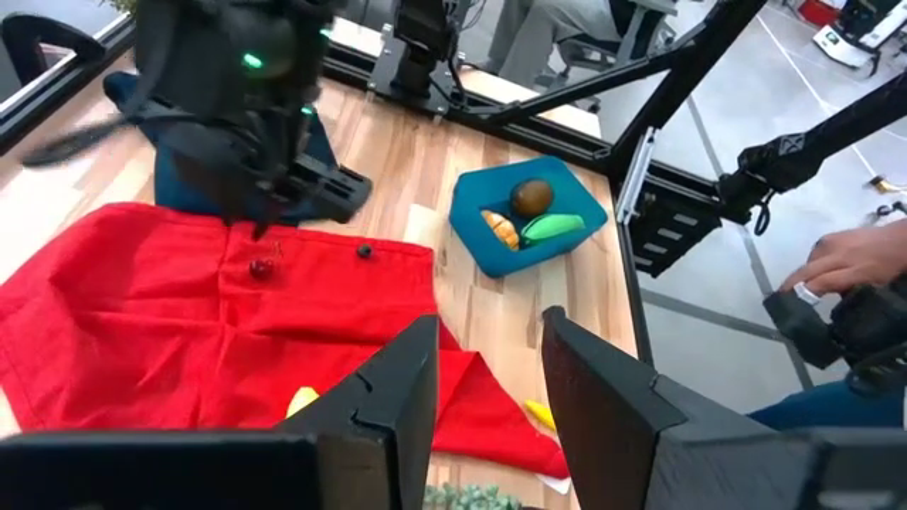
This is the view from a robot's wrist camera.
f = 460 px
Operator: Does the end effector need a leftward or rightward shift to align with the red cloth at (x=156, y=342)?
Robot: Easy: left.
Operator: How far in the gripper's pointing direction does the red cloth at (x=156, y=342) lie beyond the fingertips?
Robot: 24.5 cm forward.
